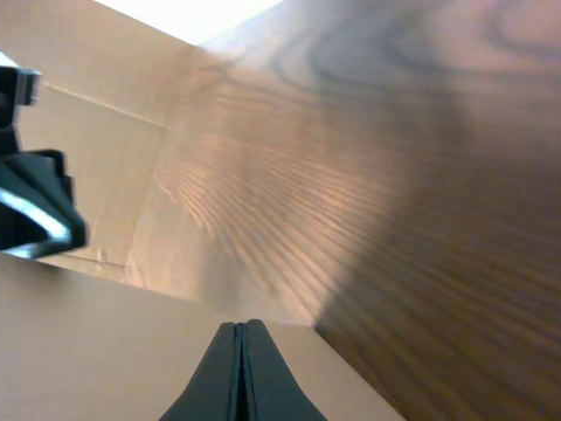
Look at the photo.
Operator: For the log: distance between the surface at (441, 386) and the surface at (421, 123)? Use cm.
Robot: Around 16.9cm.
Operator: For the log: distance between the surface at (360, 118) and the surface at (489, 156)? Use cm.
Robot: Around 12.3cm.
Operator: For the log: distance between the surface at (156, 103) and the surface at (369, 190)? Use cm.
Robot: Around 81.2cm.
